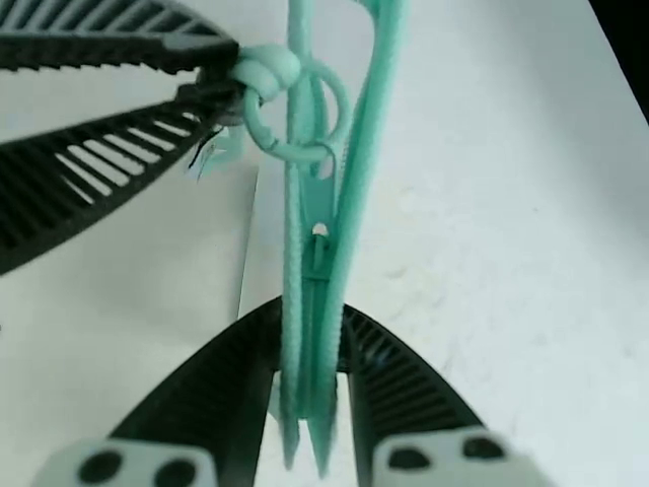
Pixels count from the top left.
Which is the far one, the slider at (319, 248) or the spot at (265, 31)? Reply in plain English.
It would be the spot at (265, 31).
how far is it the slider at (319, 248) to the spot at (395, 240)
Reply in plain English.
~20.1 centimeters
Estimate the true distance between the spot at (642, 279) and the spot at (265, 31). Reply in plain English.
It comes to 34.8 centimeters.
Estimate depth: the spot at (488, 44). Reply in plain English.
Looks like 34.6 centimeters.
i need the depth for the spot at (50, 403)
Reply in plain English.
It's about 26.6 centimeters away.
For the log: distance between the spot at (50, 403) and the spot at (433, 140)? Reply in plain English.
Approximately 29.8 centimeters.
